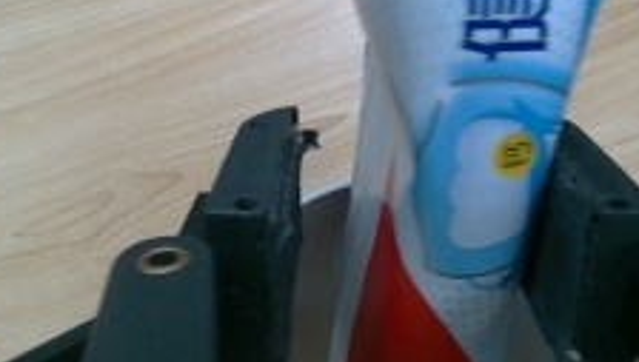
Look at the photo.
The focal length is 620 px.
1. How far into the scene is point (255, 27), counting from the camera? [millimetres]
It's 296 millimetres away.
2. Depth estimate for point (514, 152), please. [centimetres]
I'd say 7.4 centimetres.
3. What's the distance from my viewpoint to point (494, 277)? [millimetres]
Depth: 80 millimetres.
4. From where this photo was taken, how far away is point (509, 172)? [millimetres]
Depth: 75 millimetres.
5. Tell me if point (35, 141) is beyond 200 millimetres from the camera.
yep
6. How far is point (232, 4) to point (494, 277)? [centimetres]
Close to 25.5 centimetres.
